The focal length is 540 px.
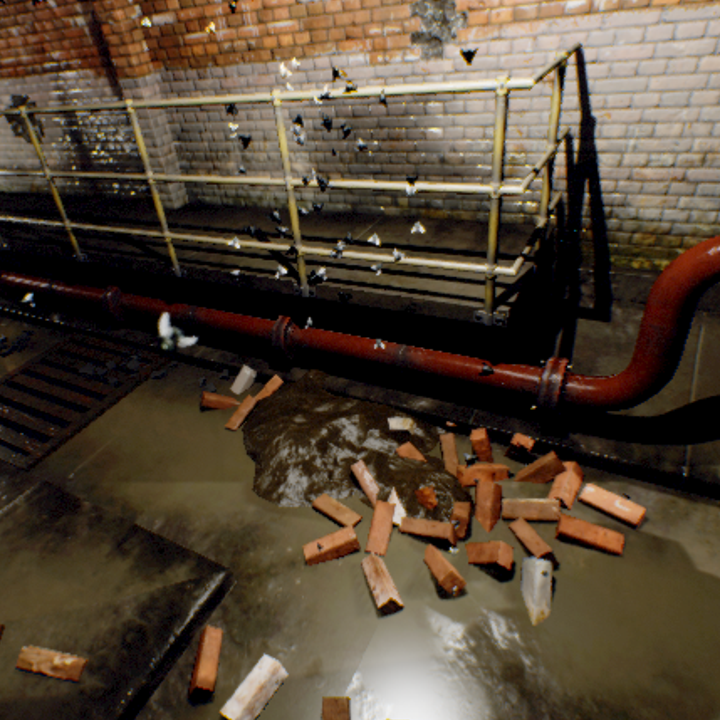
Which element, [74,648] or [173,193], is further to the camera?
[173,193]

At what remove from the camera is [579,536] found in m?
3.05

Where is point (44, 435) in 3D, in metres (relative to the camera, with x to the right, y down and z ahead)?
(-2.59, 0.62, 4.16)

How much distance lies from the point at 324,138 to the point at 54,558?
3.84 metres

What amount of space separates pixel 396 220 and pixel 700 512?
3036mm

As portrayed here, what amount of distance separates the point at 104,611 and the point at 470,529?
6.76 ft

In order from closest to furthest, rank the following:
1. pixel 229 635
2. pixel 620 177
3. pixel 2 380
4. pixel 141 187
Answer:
pixel 229 635 < pixel 620 177 < pixel 2 380 < pixel 141 187

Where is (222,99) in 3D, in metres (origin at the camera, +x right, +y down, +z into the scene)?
(-0.88, -1.64, 3.32)

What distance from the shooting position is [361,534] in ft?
10.5

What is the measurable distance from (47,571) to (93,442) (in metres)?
1.34

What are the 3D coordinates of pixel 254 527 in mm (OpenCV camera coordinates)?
(-671, 1043, 3287)

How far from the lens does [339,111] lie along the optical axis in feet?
14.8

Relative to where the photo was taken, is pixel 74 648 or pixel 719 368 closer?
pixel 74 648

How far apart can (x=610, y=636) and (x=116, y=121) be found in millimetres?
6211

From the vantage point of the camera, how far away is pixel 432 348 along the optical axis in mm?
3876

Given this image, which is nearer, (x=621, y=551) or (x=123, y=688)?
(x=123, y=688)

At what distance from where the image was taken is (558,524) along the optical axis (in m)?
3.15

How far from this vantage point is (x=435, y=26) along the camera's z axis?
3871mm

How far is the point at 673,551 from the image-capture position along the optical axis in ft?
9.91

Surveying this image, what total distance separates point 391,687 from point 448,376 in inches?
75.9

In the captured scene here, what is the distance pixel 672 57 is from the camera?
11.3 feet

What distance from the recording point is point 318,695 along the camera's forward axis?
2.47m

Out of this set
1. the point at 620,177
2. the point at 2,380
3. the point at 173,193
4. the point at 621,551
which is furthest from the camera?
the point at 173,193
